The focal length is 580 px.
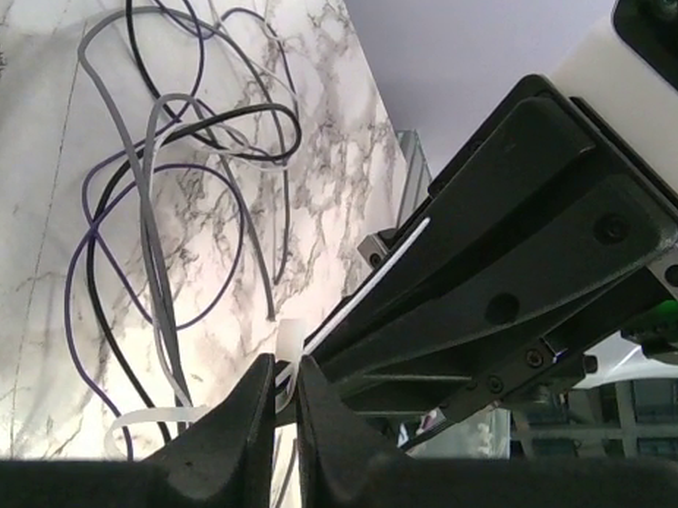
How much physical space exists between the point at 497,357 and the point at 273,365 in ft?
0.254

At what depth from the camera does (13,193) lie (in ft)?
0.625

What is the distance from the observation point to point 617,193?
149 mm

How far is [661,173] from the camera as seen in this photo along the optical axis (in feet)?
0.524

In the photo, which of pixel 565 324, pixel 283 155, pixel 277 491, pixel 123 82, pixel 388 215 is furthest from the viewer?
pixel 388 215

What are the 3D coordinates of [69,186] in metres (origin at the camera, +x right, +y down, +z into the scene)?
(-0.103, -0.026, 0.213)

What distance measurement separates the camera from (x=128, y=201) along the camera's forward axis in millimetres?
241

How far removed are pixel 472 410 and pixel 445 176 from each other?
0.270 feet

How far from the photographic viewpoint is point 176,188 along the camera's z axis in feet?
0.894

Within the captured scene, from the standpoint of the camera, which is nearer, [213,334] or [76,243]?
[76,243]

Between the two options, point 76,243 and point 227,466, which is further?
point 76,243

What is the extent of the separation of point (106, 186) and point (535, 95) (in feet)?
0.536

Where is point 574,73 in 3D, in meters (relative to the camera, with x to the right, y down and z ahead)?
(0.066, -0.050, 0.170)

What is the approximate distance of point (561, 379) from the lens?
0.196 metres

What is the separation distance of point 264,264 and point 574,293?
209 millimetres

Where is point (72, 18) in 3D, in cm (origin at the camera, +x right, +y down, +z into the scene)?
(-10.8, -9.6, 23.0)

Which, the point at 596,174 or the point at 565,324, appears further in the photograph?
the point at 565,324

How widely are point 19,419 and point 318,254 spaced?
0.249 m

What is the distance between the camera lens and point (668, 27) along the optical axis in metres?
0.154

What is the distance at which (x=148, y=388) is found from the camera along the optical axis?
0.232m

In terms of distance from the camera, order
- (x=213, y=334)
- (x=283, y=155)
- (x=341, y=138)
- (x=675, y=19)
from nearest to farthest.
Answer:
(x=675, y=19) < (x=213, y=334) < (x=283, y=155) < (x=341, y=138)

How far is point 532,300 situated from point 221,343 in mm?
172

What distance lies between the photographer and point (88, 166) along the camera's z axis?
22.4cm
